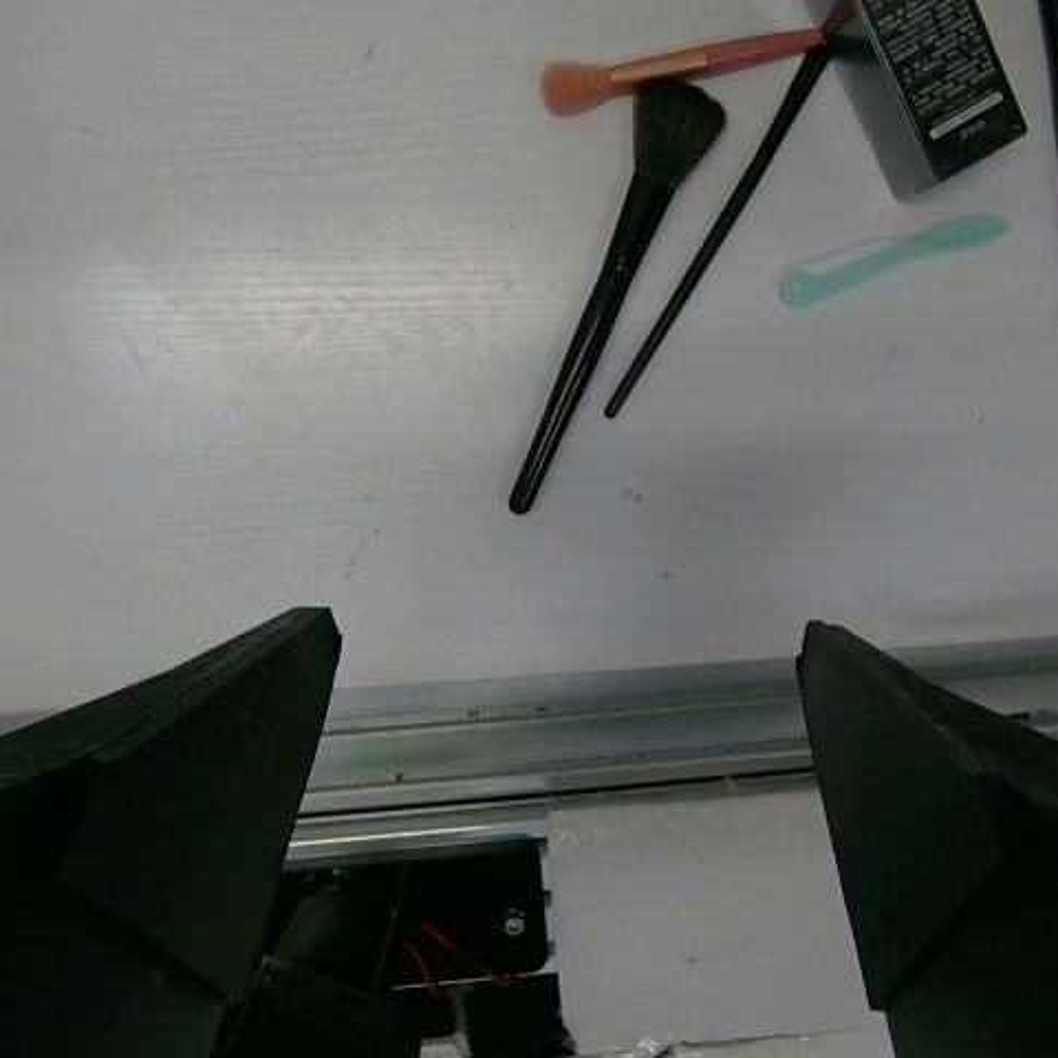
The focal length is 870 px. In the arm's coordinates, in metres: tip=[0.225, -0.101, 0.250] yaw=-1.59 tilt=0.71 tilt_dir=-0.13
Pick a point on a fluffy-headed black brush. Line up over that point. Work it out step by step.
Fluffy-headed black brush: at (677, 120)
Going straight down, the gripper lands at: (535, 478)
Offset right in the image ≈ 0.057 m
Offset up in the image ≈ 0.147 m
Image right, in the arm's axes = (cos(yaw), sin(yaw)) = (cos(-1.59), sin(-1.59)) = (-0.019, -1.000)
Image up, in the arm's axes = (-sin(yaw), cos(yaw)) = (1.000, -0.019)
Move = offset right × image right + offset up × image up = 0.057 × (-0.019, -1.000) + 0.147 × (1.000, -0.019) = (0.146, -0.060) m
New position = tip + move = (0.225, -0.101) + (0.146, -0.060) = (0.371, -0.161) m
Length of the move = √(0.146² + (-0.060)²) = 0.158 m
Lined up to begin with (within 0.02 m)? 0.158 ≥ 0.02, so no
